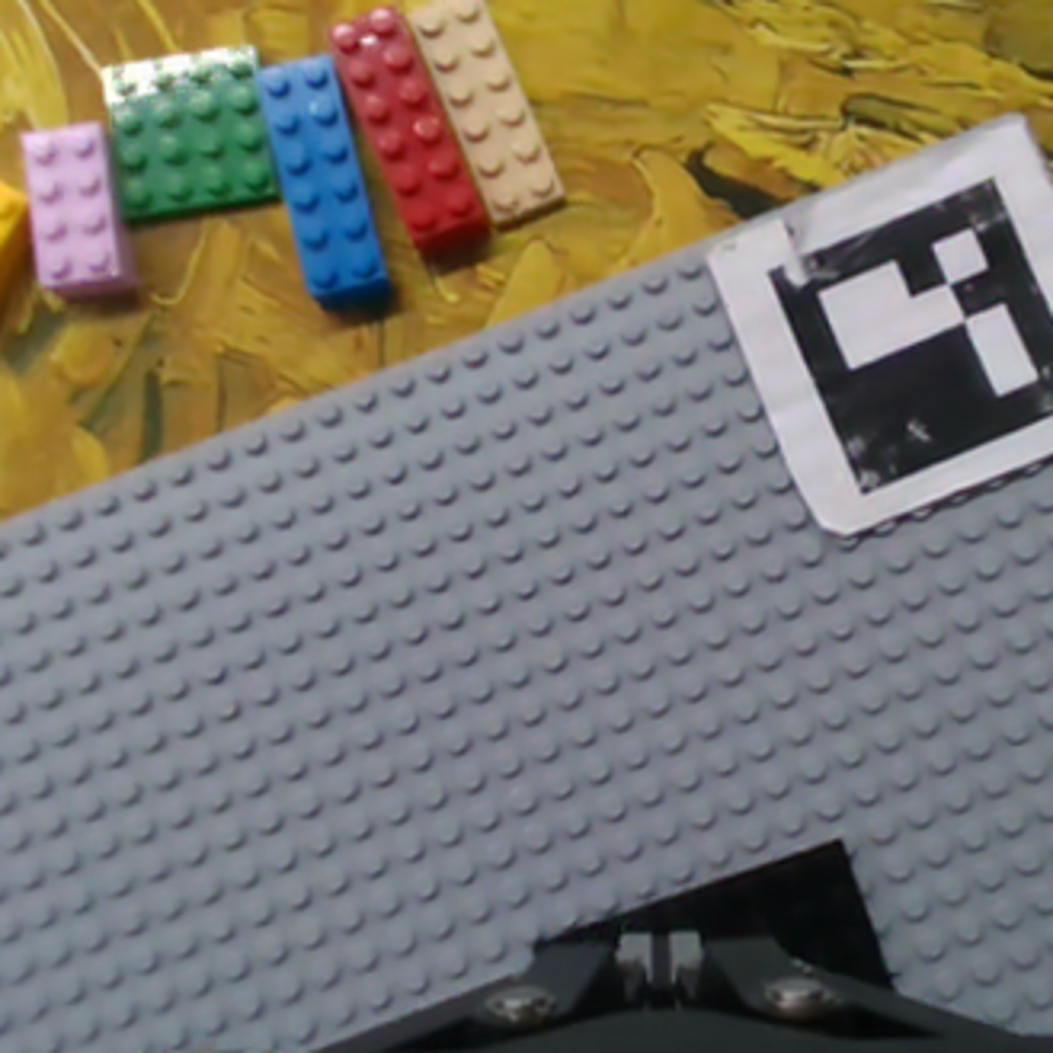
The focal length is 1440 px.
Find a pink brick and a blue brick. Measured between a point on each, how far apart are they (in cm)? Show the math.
Pink brick: at (72, 209), depth: about 28.8 cm
Blue brick: at (321, 184), depth: about 28.8 cm
Gap across the image: about 5.0 cm
Depth gap = 28.8 - 28.8 = 0.0 cm
Straight-line distance = sqrt(gap across the image^2 + depth gap^2) = sqrt(5.0^2 + 0.0^2) = 5.0 cm
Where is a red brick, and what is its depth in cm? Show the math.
Location: (411, 129)
Edge pixels: (371, 149), (445, 118)
Span in the image = sqrt((445 - 371)^2 + (149 - 118)^2) = 80 px
Real span: about 1.6 cm
Distance = focal length * real span / span in the image = 1440 * 1.6 / 80 = 28.8 cm
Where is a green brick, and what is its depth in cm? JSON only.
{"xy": [190, 145], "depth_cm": 29.5}
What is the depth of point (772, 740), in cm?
28.4
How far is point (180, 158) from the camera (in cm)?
29.4
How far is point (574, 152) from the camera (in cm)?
29.7
